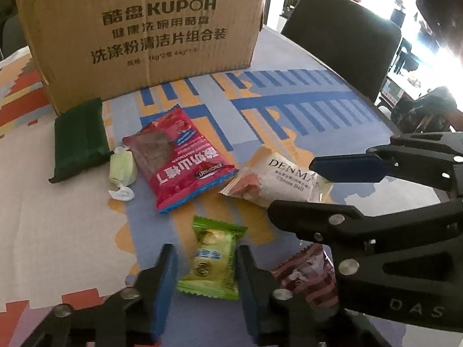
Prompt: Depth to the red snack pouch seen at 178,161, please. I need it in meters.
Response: 0.145 m

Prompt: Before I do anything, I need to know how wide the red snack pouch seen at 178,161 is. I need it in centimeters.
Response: 4.9 cm

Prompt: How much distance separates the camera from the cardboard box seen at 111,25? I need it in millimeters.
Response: 140 mm

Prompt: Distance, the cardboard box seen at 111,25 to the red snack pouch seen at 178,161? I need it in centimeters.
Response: 13.4 cm

